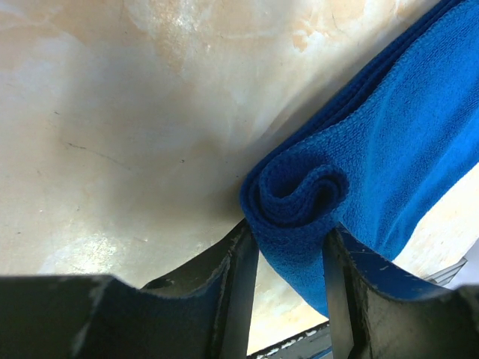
does the gripper need to shift left to line up with the blue towel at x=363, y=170
True or false? Answer: False
Tell me the distance from the viewpoint to the blue towel. Use cm. Answer: 15.3cm
